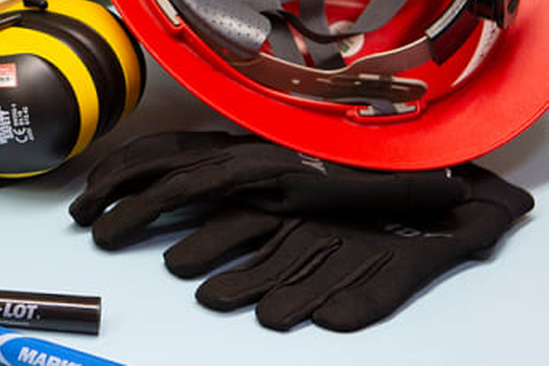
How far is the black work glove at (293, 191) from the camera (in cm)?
126.1
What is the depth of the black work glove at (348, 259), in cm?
123.5
